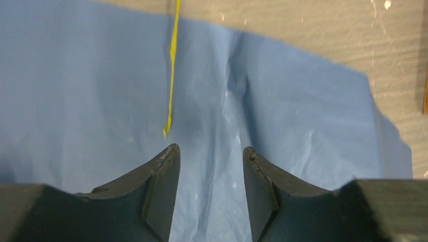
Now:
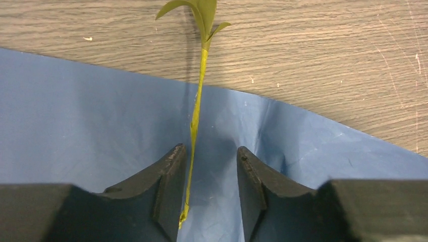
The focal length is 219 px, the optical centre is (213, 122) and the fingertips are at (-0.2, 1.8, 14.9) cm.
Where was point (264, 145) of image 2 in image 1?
[233, 71]
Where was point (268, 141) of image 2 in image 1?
[235, 65]
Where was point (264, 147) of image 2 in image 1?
[233, 72]
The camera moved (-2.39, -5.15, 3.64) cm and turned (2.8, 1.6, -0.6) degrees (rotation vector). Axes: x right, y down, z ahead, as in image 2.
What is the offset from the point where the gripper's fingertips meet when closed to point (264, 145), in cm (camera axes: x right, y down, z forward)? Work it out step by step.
Same point in image 1: (233, 71)
Lens distortion: small
With the camera's turn undone = (233, 71) rotated by (-2.8, -1.6, 0.6) degrees = (227, 82)
Shift in y = 82 - 145 = -63 px
Pixels from centre = 82 - 122 = -40 px
Depth = (focal length · move down - pixels from centre · move ahead) / shift = (219 · (-5.15) - (-40) · 3.64) / (-63) = (-1127.85 - (-145.6)) / (-63) = -982.25 / (-63) = 15.6 cm
Right of the camera = (x - centre x) · depth / focal length = (264 - 213) · 15.6 / 219 = 3.6 cm
Down from the camera = (y - centre y) · depth / focal length = (145 - 122) · 15.6 / 219 = 1.6 cm
Offset = (right, down, depth) - fingertips = (3.6, 1.6, 15.6) - (-0.2, 1.8, 14.9) = (3.8, -0.2, 0.7) cm
Would closing now pinch that exact spot? maybe
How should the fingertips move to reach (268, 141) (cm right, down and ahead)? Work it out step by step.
Same point in image 1: (235, 65)
Lens distortion: small
With the camera's turn undone = (235, 65) rotated by (-2.8, -1.6, 0.6) degrees = (229, 77)
Shift in y = 77 - 141 = -64 px
Pixels from centre = 77 - 122 = -45 px
Depth = (focal length · move down - pixels from centre · move ahead) / shift = (219 · (-5.15) - (-45) · 3.64) / (-64) = (-1127.85 - (-163.8)) / (-64) = -964.05 / (-64) = 15.1 cm
Right of the camera = (x - centre x) · depth / focal length = (268 - 213) · 15.1 / 219 = 3.8 cm
Down from the camera = (y - centre y) · depth / focal length = (141 - 122) · 15.1 / 219 = 1.3 cm
Offset = (right, down, depth) - fingertips = (3.8, 1.3, 15.1) - (-0.2, 1.8, 14.9) = (4.0, -0.5, 0.2) cm
Would closing now pinch that exact spot? maybe
